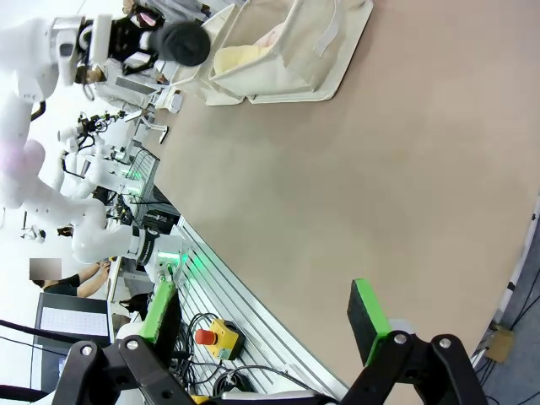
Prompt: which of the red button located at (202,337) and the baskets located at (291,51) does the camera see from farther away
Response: the red button

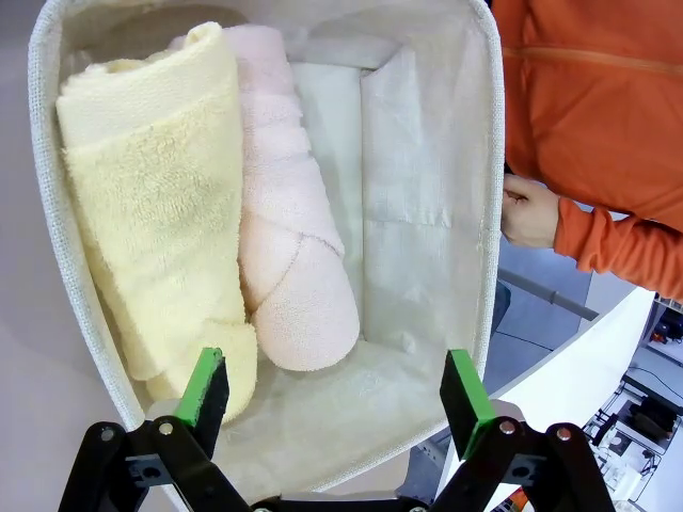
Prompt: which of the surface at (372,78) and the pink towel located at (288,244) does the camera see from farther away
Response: the surface at (372,78)

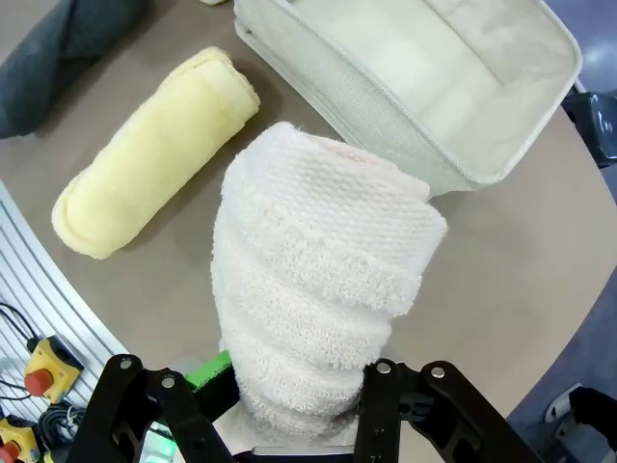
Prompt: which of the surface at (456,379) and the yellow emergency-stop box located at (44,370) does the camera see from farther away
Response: the yellow emergency-stop box located at (44,370)

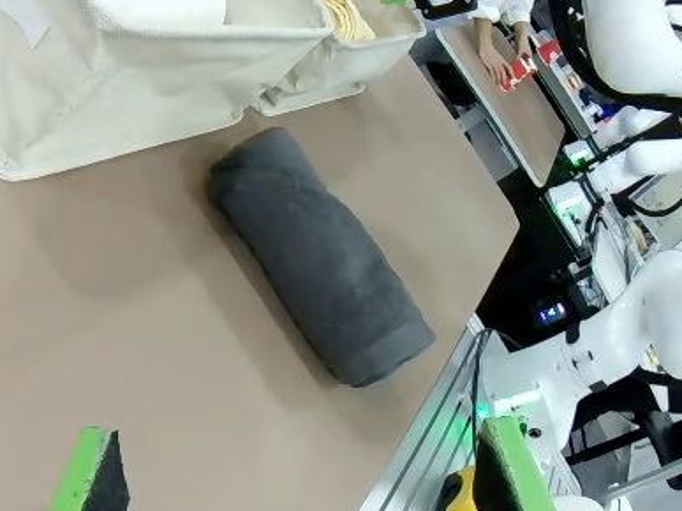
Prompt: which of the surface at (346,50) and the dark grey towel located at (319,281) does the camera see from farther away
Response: the surface at (346,50)

